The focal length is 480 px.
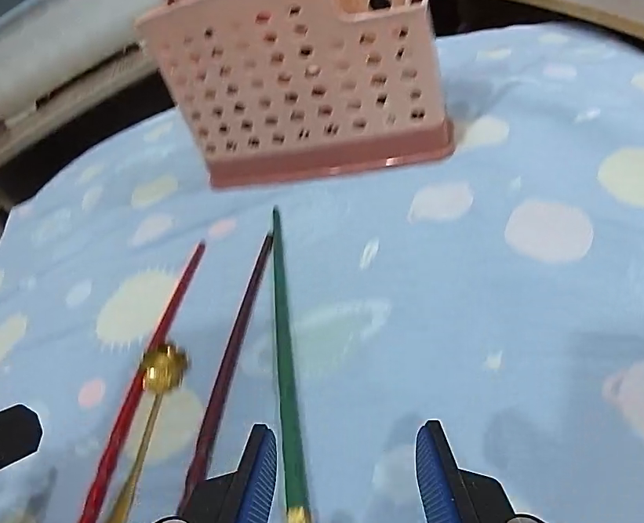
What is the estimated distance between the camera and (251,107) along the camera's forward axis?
0.314m

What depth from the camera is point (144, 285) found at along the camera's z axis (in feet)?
0.994

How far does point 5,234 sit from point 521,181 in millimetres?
519

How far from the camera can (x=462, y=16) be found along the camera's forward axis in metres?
0.744

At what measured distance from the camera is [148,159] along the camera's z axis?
467mm

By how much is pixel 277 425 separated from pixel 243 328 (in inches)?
2.46

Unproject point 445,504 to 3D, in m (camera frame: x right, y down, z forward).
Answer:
(0.024, 0.047, 0.084)

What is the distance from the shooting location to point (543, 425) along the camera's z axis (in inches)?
6.28

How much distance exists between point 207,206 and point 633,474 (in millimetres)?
315

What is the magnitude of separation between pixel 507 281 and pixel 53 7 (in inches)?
29.00

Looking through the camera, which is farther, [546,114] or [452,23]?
[452,23]

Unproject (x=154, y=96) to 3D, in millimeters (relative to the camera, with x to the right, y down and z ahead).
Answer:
(-251, -254, 677)

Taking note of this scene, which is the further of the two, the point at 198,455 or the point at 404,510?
the point at 198,455

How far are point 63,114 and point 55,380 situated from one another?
0.479 meters

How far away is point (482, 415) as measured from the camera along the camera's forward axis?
0.562 feet

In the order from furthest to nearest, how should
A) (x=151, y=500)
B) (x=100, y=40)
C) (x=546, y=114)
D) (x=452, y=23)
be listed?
(x=452, y=23), (x=100, y=40), (x=546, y=114), (x=151, y=500)

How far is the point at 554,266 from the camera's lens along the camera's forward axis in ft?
0.705

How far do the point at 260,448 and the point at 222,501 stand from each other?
2.2cm

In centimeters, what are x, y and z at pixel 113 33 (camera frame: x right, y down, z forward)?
(-33.0, -36.9, 66.2)

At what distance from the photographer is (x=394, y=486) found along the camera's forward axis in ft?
0.527

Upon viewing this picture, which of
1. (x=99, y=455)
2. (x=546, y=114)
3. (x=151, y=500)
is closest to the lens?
(x=151, y=500)

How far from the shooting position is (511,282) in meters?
0.216

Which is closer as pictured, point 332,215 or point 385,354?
point 385,354
